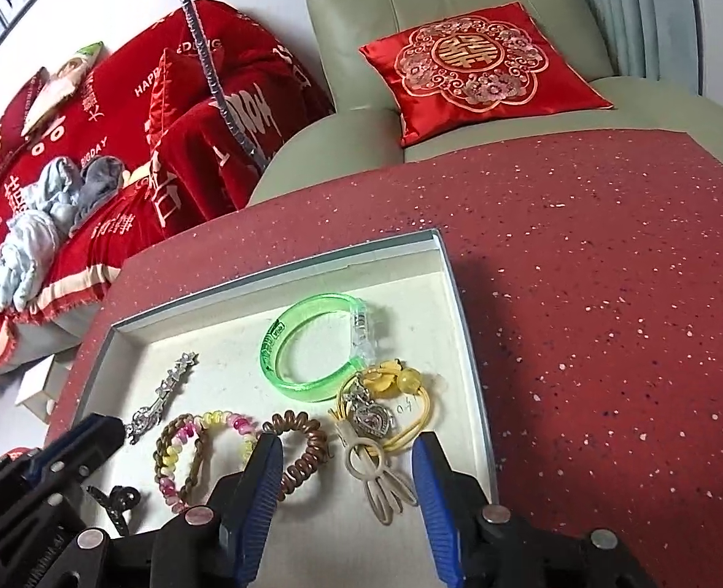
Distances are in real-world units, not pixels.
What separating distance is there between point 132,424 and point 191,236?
0.259 metres

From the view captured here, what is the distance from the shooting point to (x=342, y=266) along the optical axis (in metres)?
0.253

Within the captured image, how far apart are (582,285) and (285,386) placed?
19.5 cm

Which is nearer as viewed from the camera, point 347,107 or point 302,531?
point 302,531

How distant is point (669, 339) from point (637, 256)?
70 millimetres

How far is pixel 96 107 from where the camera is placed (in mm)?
1112

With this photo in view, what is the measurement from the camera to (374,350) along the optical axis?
218mm

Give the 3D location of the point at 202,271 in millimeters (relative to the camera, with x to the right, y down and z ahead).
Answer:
(-161, -27, 363)

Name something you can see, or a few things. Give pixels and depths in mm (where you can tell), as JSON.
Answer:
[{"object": "pastel beaded bracelet", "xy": [208, 452]}, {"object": "silver heart charm", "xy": [383, 415], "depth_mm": 188}, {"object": "small black clip", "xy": [119, 501], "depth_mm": 180}, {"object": "red speckled worktop", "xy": [632, 323], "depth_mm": 183}]

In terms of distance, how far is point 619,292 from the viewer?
199 millimetres

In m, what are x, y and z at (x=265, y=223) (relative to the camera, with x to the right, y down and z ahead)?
(-0.099, -0.075, 0.384)

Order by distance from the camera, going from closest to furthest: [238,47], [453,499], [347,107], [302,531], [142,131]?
[453,499], [302,531], [347,107], [238,47], [142,131]

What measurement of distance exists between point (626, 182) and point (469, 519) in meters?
0.326

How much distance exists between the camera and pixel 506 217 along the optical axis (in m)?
0.276

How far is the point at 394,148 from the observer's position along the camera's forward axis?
655 millimetres

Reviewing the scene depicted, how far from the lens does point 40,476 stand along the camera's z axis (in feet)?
0.365

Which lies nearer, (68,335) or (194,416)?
(194,416)

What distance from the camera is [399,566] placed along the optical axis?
5.33 inches
